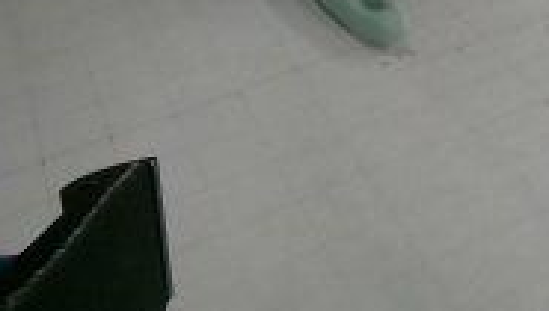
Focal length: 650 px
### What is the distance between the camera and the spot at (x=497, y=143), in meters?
0.207 meters

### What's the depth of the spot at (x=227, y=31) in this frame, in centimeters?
26.9 centimeters

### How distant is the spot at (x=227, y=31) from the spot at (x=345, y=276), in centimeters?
12.8 centimeters

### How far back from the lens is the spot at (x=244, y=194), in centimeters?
20.9 centimeters

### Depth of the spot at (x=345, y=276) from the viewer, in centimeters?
18.2 centimeters

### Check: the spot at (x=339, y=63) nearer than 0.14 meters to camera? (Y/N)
N

